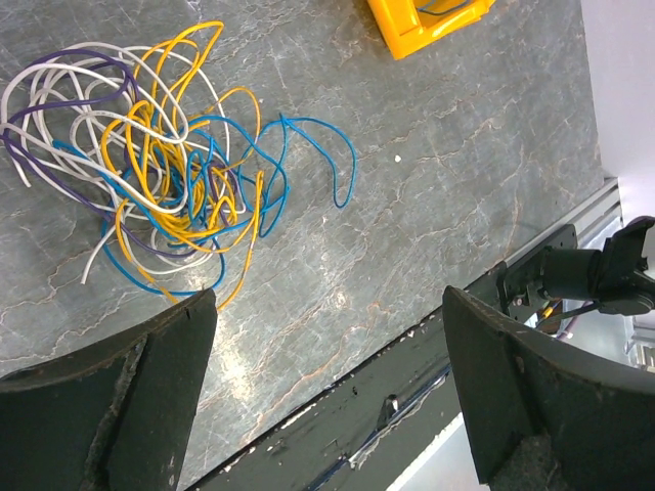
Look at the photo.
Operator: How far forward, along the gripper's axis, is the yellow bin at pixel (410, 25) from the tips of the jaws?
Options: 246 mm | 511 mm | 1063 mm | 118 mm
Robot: 246 mm
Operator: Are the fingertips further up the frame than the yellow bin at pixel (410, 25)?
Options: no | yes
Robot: no
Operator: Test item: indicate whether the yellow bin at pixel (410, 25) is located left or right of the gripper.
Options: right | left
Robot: right
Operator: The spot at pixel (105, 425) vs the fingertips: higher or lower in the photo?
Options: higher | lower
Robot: lower
